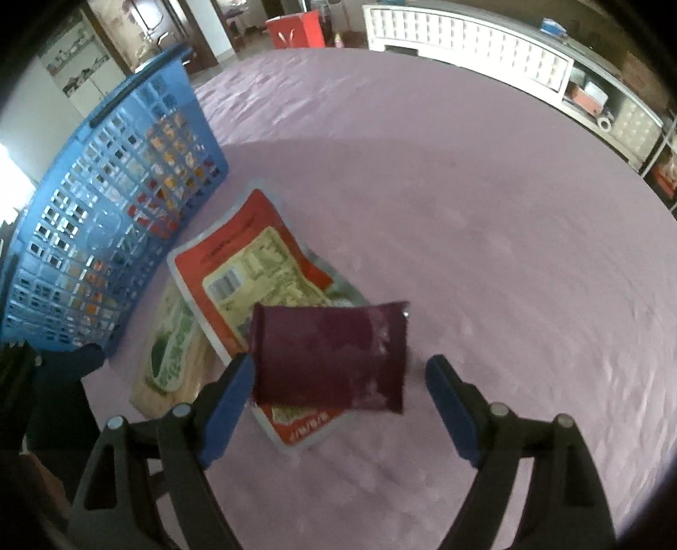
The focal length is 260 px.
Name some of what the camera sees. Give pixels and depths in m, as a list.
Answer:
- maroon snack packet (329, 355): 0.114 m
- pink-covered tabletop (486, 211): 0.134 m
- red pouch (254, 270): 0.129 m

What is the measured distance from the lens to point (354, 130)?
0.576 ft

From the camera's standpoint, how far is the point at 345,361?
11.3cm

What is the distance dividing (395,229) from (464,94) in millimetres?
189

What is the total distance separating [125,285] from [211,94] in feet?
1.036

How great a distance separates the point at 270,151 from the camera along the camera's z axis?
0.597 ft

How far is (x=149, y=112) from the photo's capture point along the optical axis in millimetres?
90

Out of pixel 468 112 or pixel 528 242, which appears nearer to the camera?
pixel 528 242

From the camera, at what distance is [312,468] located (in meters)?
0.104

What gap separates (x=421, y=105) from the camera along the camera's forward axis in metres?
0.178

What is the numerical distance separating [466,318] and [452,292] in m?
0.015

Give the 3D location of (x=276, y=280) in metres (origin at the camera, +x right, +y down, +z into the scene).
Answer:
(-0.031, -0.005, 0.130)

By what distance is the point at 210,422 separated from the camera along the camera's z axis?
65 mm

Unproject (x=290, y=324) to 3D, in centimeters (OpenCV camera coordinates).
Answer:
(-2.2, 1.6, 11.9)

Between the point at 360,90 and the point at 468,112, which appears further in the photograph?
the point at 360,90

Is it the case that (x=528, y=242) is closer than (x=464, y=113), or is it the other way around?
(x=528, y=242)

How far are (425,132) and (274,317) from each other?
0.171m

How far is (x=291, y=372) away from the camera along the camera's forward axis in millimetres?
114
